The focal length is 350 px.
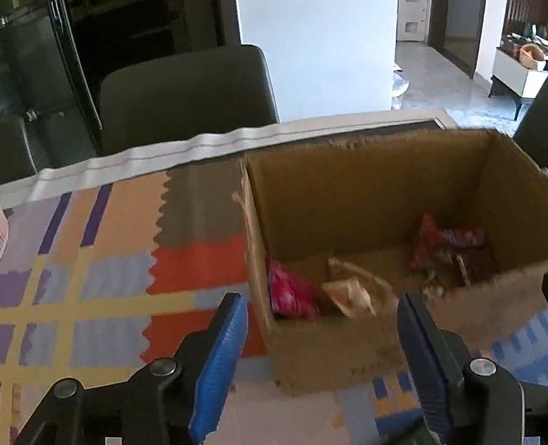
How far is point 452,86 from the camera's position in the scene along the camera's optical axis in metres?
2.26

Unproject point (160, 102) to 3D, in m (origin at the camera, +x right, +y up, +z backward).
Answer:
(-0.237, 0.241, -0.660)

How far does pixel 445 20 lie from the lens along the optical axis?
2743 millimetres

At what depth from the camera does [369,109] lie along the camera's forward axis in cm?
141.3

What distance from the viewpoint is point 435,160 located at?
28.0 cm

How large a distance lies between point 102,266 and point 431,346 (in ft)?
1.39

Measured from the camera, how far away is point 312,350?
0.623 feet

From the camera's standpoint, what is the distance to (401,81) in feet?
5.87

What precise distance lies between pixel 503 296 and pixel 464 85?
2708 millimetres

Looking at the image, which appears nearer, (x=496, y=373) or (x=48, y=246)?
(x=496, y=373)

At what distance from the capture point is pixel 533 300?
7.93 inches

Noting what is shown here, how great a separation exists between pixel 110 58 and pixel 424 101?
2.80 meters

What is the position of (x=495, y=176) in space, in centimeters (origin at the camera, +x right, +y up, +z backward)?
(20.8, 4.3, -28.1)

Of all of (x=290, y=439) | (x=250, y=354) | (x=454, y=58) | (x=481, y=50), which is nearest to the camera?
(x=290, y=439)

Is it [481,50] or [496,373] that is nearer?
[496,373]

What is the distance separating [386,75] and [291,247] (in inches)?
48.39

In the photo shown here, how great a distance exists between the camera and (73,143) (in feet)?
5.10

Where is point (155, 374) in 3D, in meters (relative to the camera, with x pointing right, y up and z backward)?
(-0.031, -0.038, -0.078)

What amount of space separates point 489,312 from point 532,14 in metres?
2.63

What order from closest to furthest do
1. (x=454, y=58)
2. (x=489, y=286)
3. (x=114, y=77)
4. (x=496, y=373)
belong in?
(x=496, y=373)
(x=489, y=286)
(x=114, y=77)
(x=454, y=58)

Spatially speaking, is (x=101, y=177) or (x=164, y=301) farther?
(x=101, y=177)

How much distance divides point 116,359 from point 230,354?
0.29 m

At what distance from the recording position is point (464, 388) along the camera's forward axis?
0.220 feet
